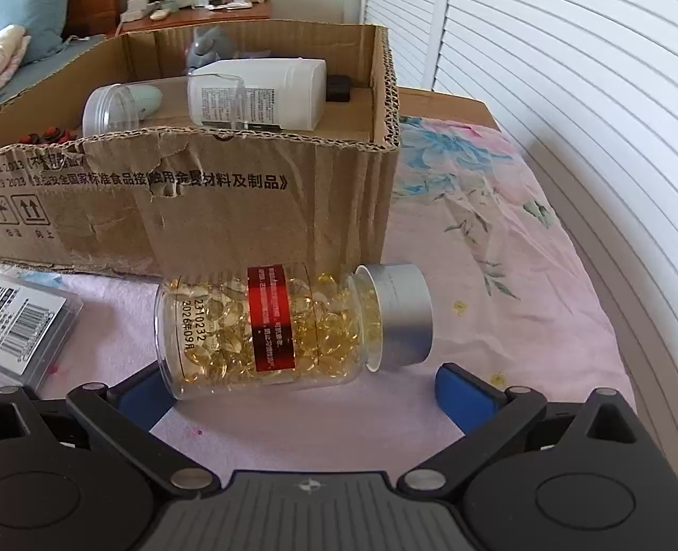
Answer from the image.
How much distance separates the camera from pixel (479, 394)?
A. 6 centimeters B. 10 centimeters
B
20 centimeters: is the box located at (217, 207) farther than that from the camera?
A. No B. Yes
A
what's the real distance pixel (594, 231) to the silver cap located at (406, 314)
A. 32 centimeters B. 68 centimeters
A
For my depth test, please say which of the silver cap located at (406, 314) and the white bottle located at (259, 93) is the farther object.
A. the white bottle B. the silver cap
A
